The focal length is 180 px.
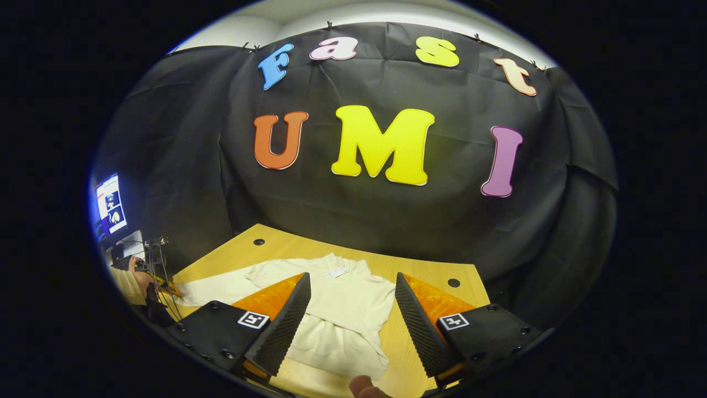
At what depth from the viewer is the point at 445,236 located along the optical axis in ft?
2.149

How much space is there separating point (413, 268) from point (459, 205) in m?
0.340

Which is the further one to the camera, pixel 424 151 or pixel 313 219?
pixel 313 219

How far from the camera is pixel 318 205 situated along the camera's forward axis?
0.755m

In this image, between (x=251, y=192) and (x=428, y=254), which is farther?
(x=251, y=192)

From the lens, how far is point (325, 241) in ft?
2.642

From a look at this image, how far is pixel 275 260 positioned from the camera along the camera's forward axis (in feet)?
1.971

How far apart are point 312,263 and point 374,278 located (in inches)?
9.19

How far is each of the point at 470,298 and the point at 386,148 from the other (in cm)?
71.0

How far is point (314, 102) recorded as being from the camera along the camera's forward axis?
0.628 meters

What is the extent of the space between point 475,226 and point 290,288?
73.7 centimetres

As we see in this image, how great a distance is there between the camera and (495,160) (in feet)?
1.627

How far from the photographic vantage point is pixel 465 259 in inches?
25.79

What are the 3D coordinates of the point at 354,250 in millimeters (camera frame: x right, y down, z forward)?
(0, 234, 763)

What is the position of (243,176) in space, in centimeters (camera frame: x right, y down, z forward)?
(-60.6, -17.0, 81.6)

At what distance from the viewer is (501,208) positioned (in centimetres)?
53.9

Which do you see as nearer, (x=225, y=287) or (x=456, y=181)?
(x=225, y=287)

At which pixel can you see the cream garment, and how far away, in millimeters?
(342,309), 422 millimeters
